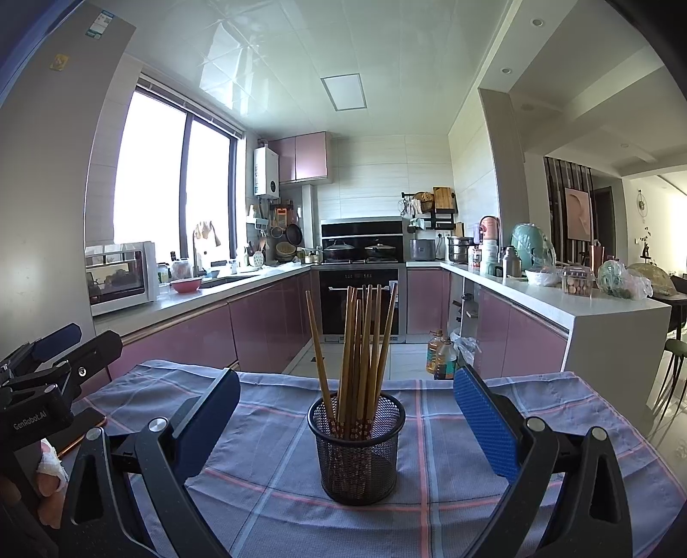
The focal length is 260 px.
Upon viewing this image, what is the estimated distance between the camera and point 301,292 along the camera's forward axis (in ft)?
7.885

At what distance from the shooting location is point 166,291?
3.557 ft

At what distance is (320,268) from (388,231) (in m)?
0.872

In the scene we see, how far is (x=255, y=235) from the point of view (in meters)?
2.494

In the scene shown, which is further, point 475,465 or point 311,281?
point 311,281

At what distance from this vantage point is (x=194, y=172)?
1.734 meters

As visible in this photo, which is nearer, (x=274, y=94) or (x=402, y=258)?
(x=274, y=94)

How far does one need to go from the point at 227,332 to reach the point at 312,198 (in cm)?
218.8

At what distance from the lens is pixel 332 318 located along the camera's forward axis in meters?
2.616

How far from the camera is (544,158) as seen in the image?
2.382m

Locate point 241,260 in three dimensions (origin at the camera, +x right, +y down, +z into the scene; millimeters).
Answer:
(-986, -346, 2365)

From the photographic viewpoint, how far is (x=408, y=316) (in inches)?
98.03

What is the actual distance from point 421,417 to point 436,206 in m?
2.799

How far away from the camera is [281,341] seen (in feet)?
6.153

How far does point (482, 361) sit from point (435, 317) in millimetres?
1220

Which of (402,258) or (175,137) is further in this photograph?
(402,258)

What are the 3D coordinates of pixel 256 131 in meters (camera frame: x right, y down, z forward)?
(-0.953, -1.779, 2.322)
